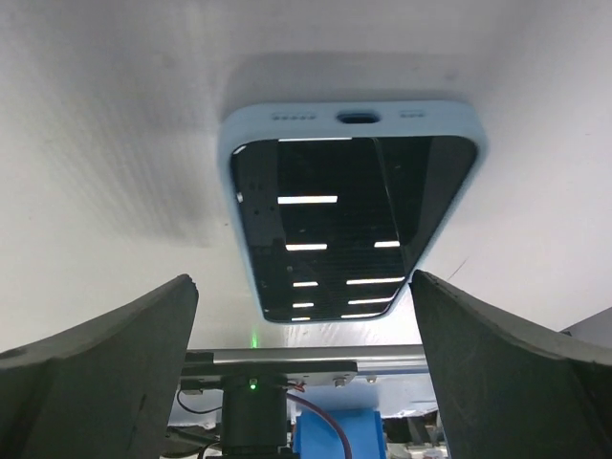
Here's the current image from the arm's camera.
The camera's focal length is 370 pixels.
[request] Need depth of the point at column 144, row 92 from the camera. I need it in cm. Round it. Number only.
[reply] 9
[request] I'd like the distance from the camera to the point at column 293, row 355. I need it in cm. Round it. Number only.
[reply] 35
[request] Estimate depth: the point at column 223, row 163. I need it in cm. Round it. Number only.
[reply] 10
[request] Guess how far the point at column 557, row 235 is from the lens. I need it in cm. Round it. Number only.
[reply] 17
[request] Tell me: the point at column 60, row 337 or the point at column 565, row 193, which is nearer the camera?
[reply] point at column 60, row 337
[request] Could you tell me how far apart the point at column 60, row 337 and the point at column 144, row 92 really are (cm)? Round it. Number only.
[reply] 6
[request] The point at column 565, row 193 is how far from the point at column 223, row 163 (cm)? Round it. Number only.
[reply] 13
